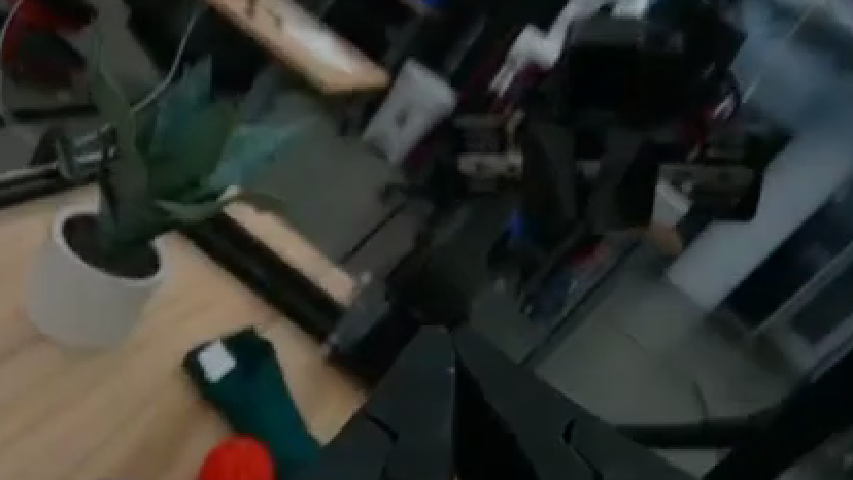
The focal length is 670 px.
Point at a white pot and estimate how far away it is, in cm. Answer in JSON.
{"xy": [85, 301], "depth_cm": 51.1}
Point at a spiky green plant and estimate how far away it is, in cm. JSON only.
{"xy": [182, 157], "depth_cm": 49.0}
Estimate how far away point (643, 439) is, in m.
0.710
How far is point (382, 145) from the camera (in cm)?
477.3
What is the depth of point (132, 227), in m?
0.511
